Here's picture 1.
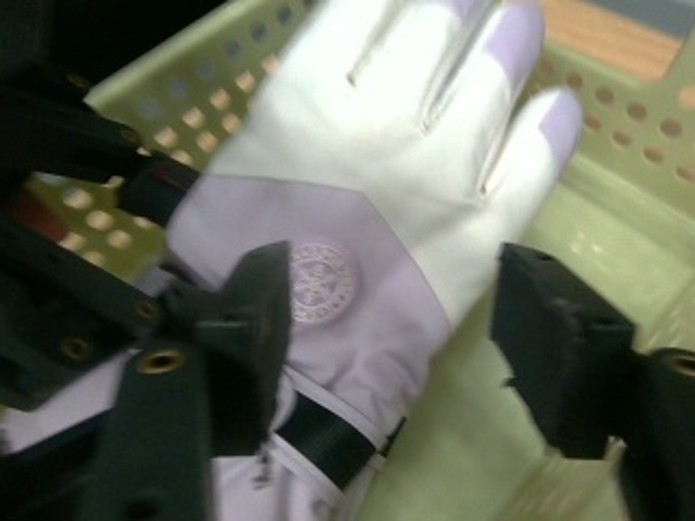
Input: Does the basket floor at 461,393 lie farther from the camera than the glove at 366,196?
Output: yes
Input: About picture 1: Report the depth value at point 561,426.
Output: Around 7.5 centimetres.
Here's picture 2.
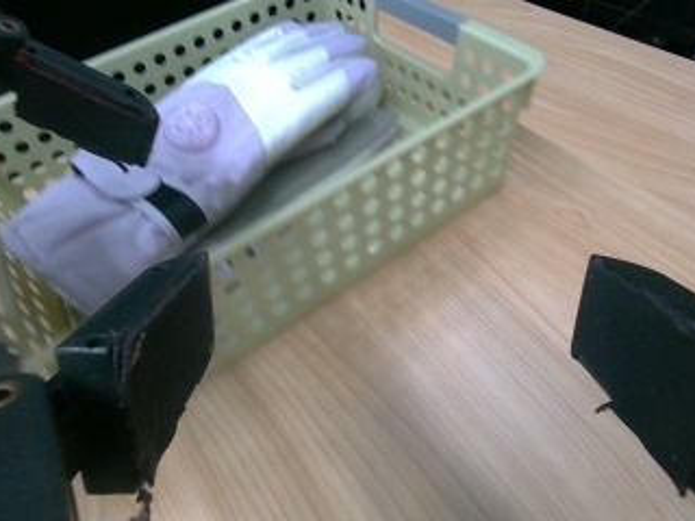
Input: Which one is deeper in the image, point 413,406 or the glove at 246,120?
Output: The glove at 246,120, by depth.
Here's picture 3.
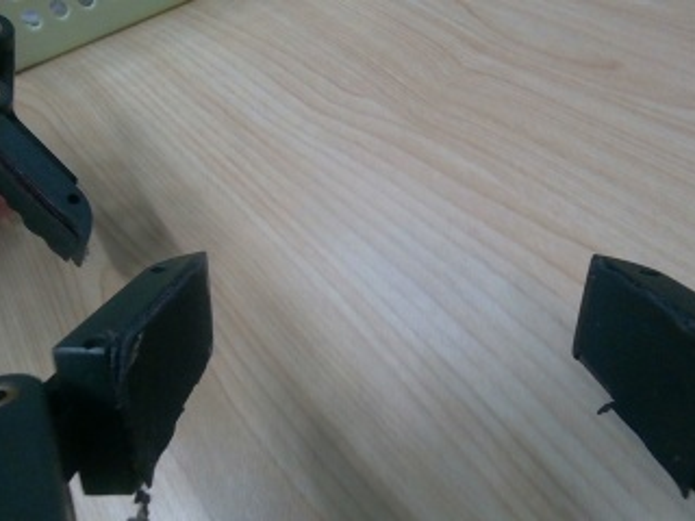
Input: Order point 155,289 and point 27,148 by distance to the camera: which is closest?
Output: Point 155,289.
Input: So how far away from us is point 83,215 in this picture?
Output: 12.8 centimetres from the camera.
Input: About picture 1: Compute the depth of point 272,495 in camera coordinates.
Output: The depth is 11.7 centimetres.
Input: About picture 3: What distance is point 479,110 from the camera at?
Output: 20.3 centimetres.
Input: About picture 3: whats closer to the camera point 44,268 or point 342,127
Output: Point 44,268, I think.
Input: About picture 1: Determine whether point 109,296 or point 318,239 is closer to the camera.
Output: Point 109,296 is closest.
